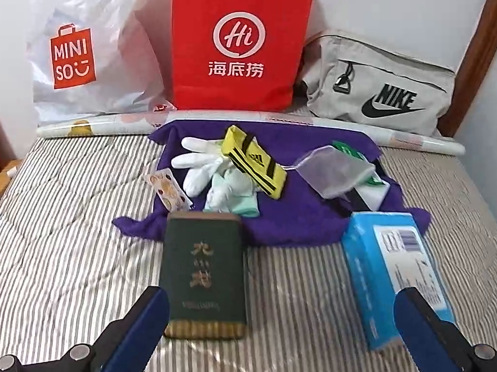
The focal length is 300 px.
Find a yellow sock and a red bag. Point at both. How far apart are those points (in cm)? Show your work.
Yellow sock: at (255, 160), depth ≈ 40.0 cm
Red bag: at (241, 37), depth ≈ 43.2 cm
Gap in the image plane ≈ 22.2 cm
Depth gap = 43.2 - 40.0 = 3.2 cm
Total distance = √(gap in the image plane² + depth gap²) = √(22.2² + 3.2²) = 22.4 cm
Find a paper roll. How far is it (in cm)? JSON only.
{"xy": [103, 126], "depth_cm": 42.3}
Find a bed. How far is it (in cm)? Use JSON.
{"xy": [59, 220], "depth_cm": 32.3}
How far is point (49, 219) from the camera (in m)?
0.320
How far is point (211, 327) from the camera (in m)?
0.240
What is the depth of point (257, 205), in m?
0.394
